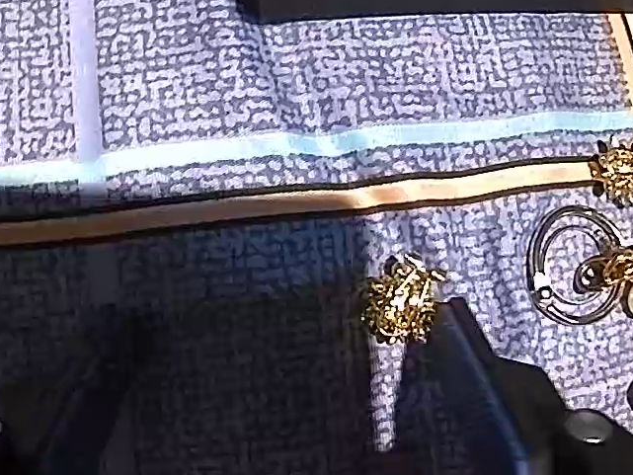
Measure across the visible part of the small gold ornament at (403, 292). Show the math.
True span ≈ 2.1 cm
Edges: (388, 345), (415, 255)
Span in the image = √((415 − 388)² + (345 − 255)²) = 94 px
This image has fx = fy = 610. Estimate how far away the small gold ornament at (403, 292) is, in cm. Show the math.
Depth = focal length × true span ÷ span in the image = 610 × 2.1 ÷ 94 = 13.6 cm
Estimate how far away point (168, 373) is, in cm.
12.0
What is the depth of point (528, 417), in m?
0.08
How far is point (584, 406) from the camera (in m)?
0.12
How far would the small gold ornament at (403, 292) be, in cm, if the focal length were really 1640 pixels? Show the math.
Depth = focal length × true span ÷ span in the image = 1640 × 2.1 ÷ 94 = 36.6 cm
